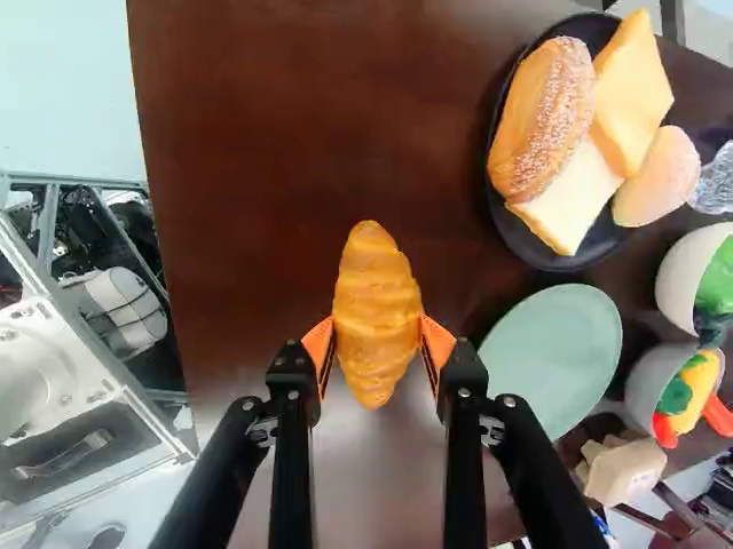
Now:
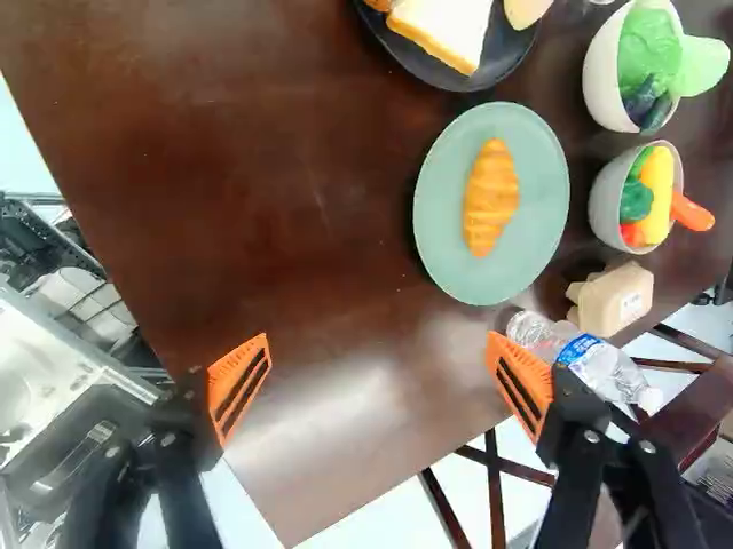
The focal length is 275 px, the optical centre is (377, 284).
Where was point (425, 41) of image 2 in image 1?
[533, 223]
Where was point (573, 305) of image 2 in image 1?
[585, 462]
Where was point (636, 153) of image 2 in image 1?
[689, 355]
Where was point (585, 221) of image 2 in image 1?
[622, 386]
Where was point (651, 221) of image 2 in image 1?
[682, 417]
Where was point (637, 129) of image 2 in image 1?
[697, 336]
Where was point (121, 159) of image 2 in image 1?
[232, 275]
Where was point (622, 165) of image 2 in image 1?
[674, 360]
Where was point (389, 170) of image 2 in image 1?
[461, 320]
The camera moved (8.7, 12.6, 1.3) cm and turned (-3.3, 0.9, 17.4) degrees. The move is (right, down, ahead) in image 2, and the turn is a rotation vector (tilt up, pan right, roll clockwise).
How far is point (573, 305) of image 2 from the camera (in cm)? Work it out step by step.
In image 1: (585, 462)
Lens distortion: small
Corrected for the turn = (585, 462) rotated by (3.3, -0.9, -17.4) degrees = (612, 373)
Parallax in y = 373 - 305 = 68 px
Pixels from centre = 373 - 284 = 89 px
Depth = (focal length * move down - pixels from centre * move ahead) / parallax = (275 * 12.6 - 89 * 1.3) / 68 = (3465 - 115.7) / 68 = 3349.3 / 68 = 49.3 cm
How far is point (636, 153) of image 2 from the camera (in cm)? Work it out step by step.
In image 1: (689, 355)
Lens distortion: too large to triangulate
Depth by eye ≈ 37.1 cm
